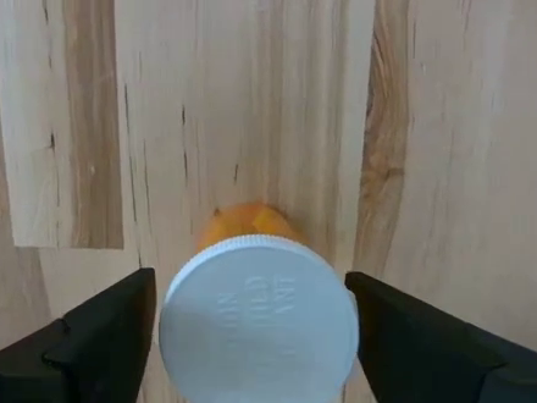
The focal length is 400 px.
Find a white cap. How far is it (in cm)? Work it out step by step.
Location: (259, 316)
Opposite edges: (160, 331), (356, 331)
Size in the image = 356 - 160 = 196 px
Physical size: about 4.4 cm
Depth = focal length * physical size / size in the image = 400 * 4.4 / 196 = 9.0 cm
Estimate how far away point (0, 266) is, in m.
0.16
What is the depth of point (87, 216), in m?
0.15
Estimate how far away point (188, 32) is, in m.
0.14
